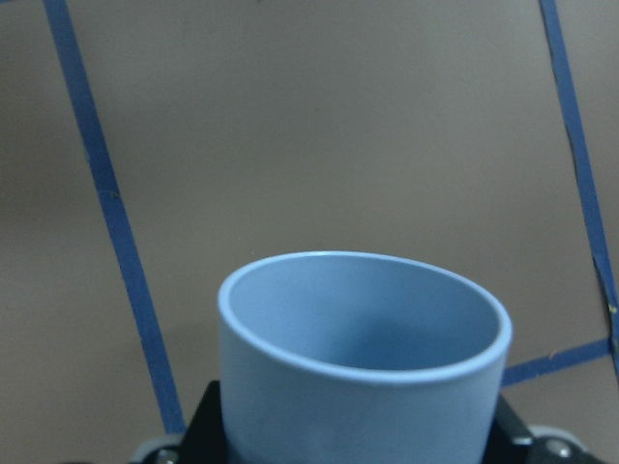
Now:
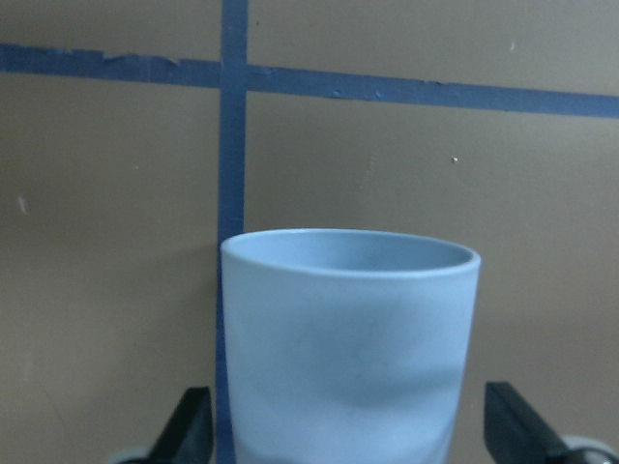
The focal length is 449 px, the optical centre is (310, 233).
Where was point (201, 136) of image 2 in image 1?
[39, 40]
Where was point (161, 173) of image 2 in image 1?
[15, 78]
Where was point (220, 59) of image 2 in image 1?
out of view
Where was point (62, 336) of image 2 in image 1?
out of view
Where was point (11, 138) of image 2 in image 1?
out of view
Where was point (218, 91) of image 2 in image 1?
[42, 0]
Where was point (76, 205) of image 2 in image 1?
out of view
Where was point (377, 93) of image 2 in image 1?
out of view
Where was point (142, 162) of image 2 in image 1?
out of view
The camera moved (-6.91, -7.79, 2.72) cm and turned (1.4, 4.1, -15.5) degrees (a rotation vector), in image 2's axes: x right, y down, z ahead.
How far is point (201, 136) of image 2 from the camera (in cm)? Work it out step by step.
Match in image 1: (39, 40)
Lens distortion: small
With the camera's turn undone = (39, 40) rotated by (-1.4, -4.1, 15.5) degrees = (60, -27)
Disparity in y = -27 - 136 = -163 px
Pixels from centre = -27 - 233 = -260 px
Depth = (focal length * move down - pixels from centre * move ahead) / disparity = (449 * (-7.79) - (-260) * 2.72) / (-163) = (-3497.71 - (-707.2)) / (-163) = -2790.51 / (-163) = 17.1 cm
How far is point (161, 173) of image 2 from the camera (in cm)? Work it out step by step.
Match in image 1: (15, 78)
Lens distortion: small
With the camera's turn undone = (15, 78) rotated by (-1.4, -4.1, 15.5) degrees = (24, 3)
Disparity in y = 3 - 173 = -170 px
Pixels from centre = 3 - 233 = -230 px
Depth = (focal length * move down - pixels from centre * move ahead) / disparity = (449 * (-7.79) - (-230) * 2.72) / (-170) = (-3497.71 - (-625.6)) / (-170) = -2872.11 / (-170) = 16.9 cm
